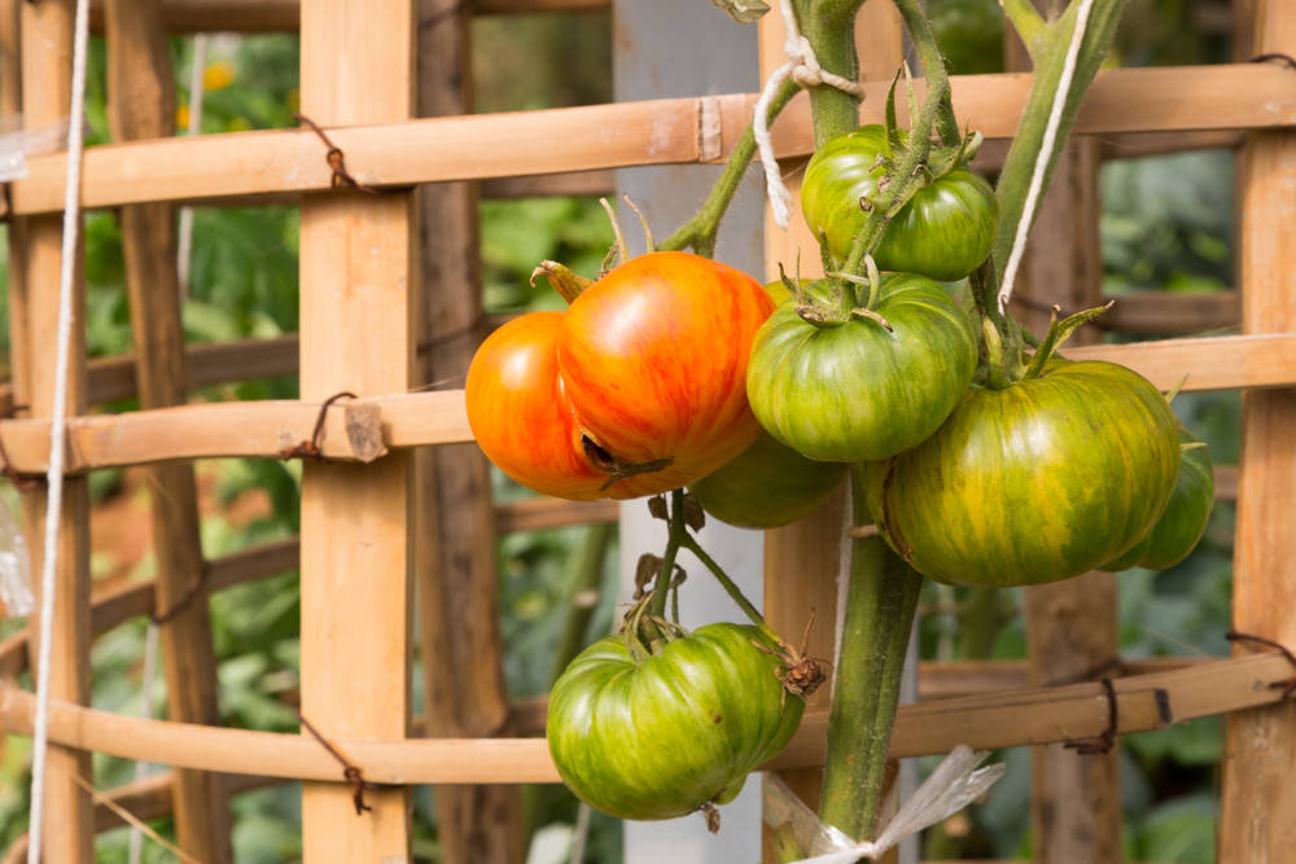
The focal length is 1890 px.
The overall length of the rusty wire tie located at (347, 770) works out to 4.2 centimeters.
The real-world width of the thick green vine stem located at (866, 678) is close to 1.8 centimeters.
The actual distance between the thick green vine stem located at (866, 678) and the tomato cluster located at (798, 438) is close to 10.1 centimeters.
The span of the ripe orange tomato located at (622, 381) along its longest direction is 8.4 centimeters.
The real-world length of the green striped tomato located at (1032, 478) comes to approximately 7.9 centimeters.
